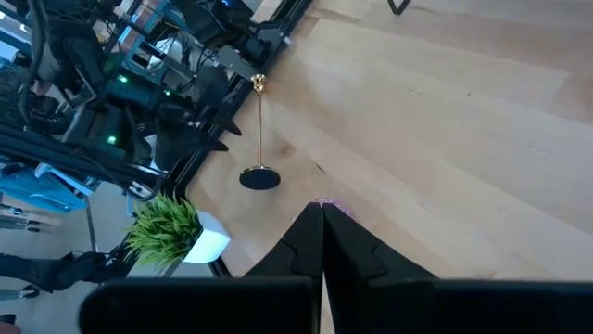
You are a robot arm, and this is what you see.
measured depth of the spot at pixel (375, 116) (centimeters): 43.7
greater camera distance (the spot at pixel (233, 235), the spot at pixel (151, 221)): spot at pixel (233, 235)
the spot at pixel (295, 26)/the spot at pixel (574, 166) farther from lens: spot at pixel (295, 26)
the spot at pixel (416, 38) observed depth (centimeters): 44.2
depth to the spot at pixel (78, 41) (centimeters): 34.7
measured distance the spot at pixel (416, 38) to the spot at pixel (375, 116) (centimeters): 13.2
